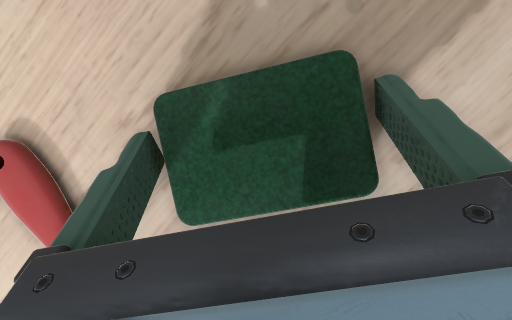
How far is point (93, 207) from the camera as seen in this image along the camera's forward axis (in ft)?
0.360

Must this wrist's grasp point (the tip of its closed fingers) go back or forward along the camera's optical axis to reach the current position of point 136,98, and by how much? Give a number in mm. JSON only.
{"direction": "forward", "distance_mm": 24}

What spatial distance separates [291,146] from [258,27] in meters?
0.073

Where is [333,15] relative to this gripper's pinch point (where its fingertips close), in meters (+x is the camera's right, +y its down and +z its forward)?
(0.038, -0.056, 0.005)

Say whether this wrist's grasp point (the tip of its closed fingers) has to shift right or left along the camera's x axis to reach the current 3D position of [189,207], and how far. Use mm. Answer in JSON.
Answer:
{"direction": "left", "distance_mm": 34}

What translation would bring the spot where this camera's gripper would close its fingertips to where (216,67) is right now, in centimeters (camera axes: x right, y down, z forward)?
(-2.4, -3.3, 1.6)

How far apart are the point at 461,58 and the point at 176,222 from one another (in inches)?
6.92

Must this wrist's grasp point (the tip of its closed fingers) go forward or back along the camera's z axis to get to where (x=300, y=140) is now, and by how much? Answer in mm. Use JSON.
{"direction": "back", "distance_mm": 18}

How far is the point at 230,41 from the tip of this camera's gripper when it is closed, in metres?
0.051

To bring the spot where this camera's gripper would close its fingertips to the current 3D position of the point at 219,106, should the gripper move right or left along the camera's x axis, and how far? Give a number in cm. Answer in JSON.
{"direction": "left", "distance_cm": 1.9}

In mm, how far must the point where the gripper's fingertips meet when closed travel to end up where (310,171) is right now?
37

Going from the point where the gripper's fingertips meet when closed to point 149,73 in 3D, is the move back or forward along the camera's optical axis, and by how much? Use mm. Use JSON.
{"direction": "forward", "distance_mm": 22}

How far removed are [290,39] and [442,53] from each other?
76mm

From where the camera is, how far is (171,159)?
142mm

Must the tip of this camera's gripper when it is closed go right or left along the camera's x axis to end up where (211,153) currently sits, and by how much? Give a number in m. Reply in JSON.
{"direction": "left", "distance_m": 0.023}

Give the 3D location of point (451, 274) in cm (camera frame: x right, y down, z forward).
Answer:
(3.1, 1.8, 4.8)

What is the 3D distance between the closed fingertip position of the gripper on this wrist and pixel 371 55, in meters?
0.068

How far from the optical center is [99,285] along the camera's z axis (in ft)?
0.211

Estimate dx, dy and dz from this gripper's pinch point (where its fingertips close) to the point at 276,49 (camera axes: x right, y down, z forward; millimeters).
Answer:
(9, -41, 11)

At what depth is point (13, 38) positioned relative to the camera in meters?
0.183
